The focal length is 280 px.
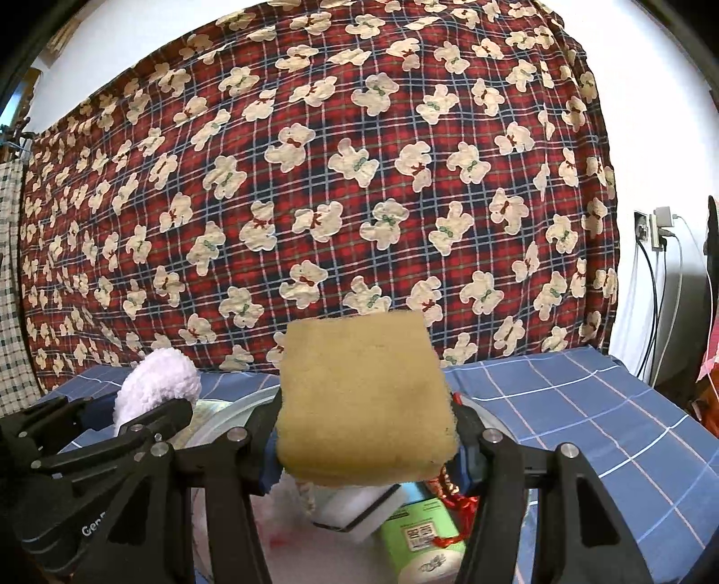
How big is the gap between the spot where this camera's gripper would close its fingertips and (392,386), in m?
0.044

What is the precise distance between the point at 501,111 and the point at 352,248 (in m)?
0.364

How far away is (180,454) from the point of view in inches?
2.56

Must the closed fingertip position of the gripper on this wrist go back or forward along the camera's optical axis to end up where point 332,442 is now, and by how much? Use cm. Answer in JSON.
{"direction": "back", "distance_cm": 5.3}

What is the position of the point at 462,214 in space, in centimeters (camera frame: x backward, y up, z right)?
(-39.2, 14.7, 15.4)

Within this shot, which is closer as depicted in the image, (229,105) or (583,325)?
(229,105)

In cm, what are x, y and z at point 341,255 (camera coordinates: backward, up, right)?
(-39.7, 7.8, -3.1)

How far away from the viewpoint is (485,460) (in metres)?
0.069

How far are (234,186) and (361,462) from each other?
1.343ft

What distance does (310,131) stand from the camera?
335mm

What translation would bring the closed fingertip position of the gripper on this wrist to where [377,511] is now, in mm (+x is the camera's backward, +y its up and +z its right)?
(-11, -92, 8)

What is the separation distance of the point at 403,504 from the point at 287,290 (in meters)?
0.332

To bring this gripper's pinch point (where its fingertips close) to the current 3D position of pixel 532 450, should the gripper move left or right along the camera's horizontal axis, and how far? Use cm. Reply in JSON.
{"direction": "right", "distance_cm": 5.5}

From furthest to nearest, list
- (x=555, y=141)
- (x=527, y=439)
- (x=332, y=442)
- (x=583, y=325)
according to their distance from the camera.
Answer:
(x=583, y=325)
(x=555, y=141)
(x=527, y=439)
(x=332, y=442)

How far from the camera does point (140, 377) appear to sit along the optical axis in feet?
0.390

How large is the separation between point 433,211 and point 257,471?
1.328 ft

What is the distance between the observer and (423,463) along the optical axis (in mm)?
72

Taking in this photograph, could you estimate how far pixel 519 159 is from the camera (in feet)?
1.167

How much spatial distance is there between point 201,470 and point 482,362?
0.457 meters

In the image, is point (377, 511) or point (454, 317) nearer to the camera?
point (377, 511)

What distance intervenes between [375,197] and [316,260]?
126mm

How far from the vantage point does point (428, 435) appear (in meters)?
0.075

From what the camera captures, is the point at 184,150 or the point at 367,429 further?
the point at 184,150

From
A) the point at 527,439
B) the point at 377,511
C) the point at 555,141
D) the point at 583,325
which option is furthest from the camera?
the point at 583,325

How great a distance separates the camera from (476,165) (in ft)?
1.217

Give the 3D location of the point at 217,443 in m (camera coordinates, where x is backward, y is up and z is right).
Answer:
(-0.070, -0.042, -0.045)

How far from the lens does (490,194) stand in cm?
37.9
